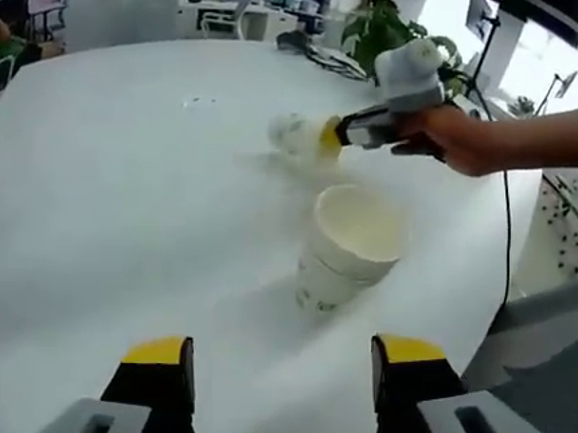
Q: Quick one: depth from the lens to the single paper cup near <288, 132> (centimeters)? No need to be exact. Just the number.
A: 36
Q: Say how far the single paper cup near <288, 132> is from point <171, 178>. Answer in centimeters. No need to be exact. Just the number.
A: 16
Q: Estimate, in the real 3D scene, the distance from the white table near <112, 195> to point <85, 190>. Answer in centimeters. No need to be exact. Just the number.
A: 4
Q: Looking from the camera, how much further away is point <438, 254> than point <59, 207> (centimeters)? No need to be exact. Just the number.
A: 10
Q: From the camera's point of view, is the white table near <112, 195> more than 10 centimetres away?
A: yes
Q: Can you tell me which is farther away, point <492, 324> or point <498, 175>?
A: point <498, 175>
